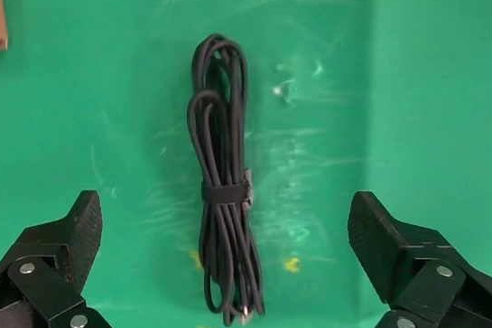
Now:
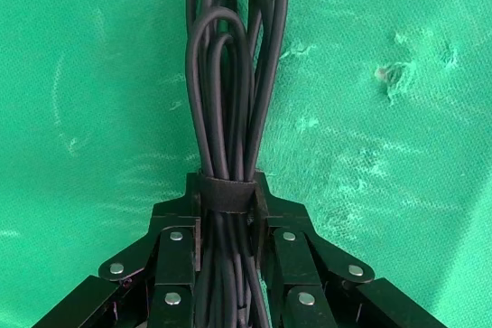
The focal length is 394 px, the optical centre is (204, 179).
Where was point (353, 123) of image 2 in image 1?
[272, 126]
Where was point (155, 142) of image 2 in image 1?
[159, 175]
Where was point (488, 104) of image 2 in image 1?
[352, 87]
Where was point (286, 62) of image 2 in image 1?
hidden
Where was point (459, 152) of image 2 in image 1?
[346, 122]
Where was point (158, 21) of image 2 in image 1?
[137, 105]
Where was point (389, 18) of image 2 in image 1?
[270, 57]
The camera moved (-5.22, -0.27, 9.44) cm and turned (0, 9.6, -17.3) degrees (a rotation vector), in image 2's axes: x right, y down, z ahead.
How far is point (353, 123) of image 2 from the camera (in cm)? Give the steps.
In image 1: (272, 126)
Lens distortion: small
Corrected for the turn = (272, 126) rotated by (0, -9.6, 17.3) degrees = (219, 139)
Shift in x = 219 - 353 = -134 px
Pixels from centre = 219 - 204 = 15 px
Depth = (focal length * move right - pixels from centre * move ahead) / shift = (394 * (-5.22) - 15 * 9.44) / (-134) = (-2056.68 - 141.6) / (-134) = -2198.28 / (-134) = 16.4 cm
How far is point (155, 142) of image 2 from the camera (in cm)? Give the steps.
In image 1: (159, 175)
Lens distortion: small
Corrected for the turn = (159, 175) rotated by (0, -9.6, 17.3) degrees = (95, 151)
Shift in x = 95 - 155 = -60 px
Pixels from centre = 95 - 204 = -109 px
Depth = (focal length * move right - pixels from centre * move ahead) / shift = (394 * (-5.22) - (-109) * 9.44) / (-60) = (-2056.68 - (-1028.96)) / (-60) = -1027.72 / (-60) = 17.1 cm
